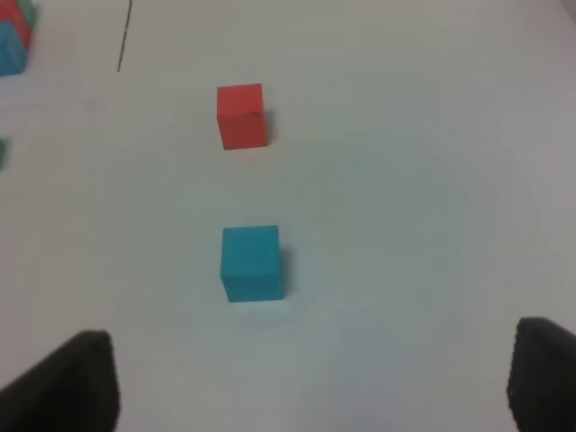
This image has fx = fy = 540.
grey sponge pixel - Not in frame.
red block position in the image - column 241, row 116
